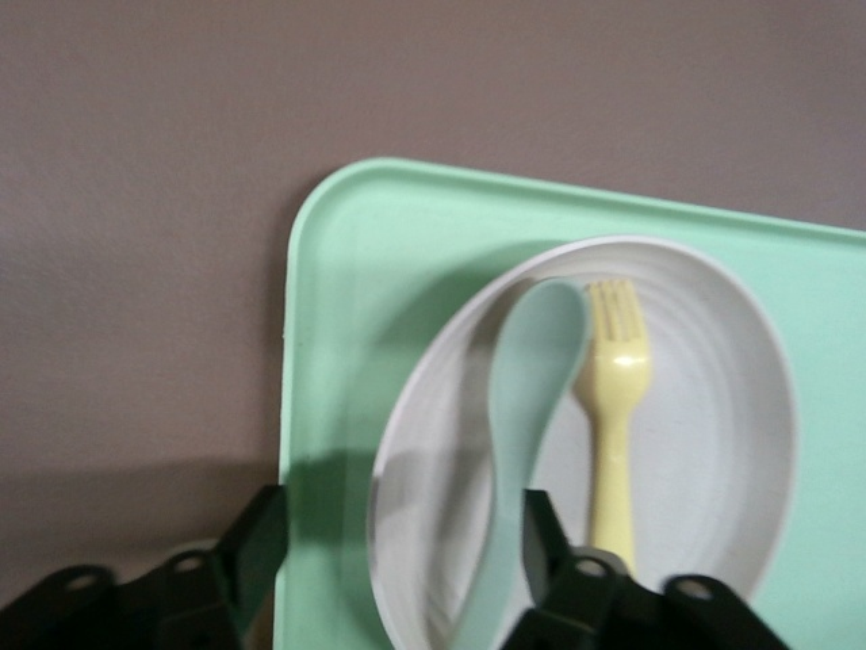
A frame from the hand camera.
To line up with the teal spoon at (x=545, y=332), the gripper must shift right.
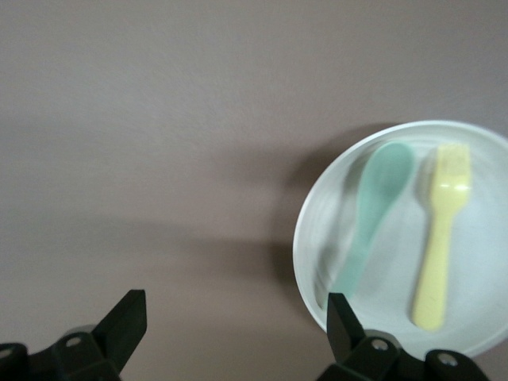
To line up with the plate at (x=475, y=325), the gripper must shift right.
